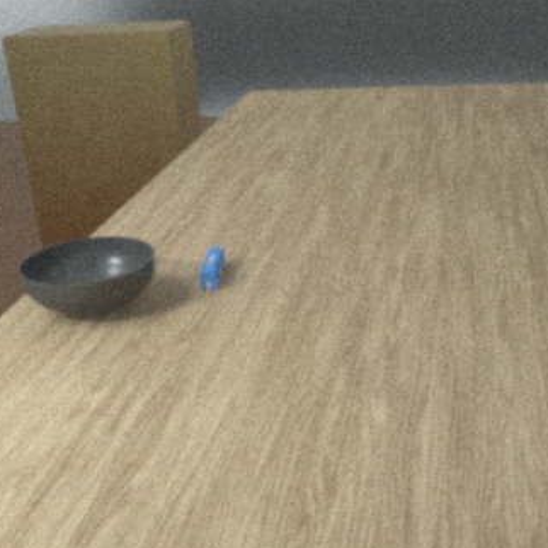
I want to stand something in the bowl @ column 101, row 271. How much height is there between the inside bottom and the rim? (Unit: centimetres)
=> 4
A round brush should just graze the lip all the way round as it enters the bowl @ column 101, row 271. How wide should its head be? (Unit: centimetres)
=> 12
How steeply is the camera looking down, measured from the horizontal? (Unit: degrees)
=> 22
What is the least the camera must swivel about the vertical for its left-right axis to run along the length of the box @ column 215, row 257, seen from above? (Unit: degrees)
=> 85
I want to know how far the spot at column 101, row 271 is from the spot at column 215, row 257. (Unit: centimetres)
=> 11
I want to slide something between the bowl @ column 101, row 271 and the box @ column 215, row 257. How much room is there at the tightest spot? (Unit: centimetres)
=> 4
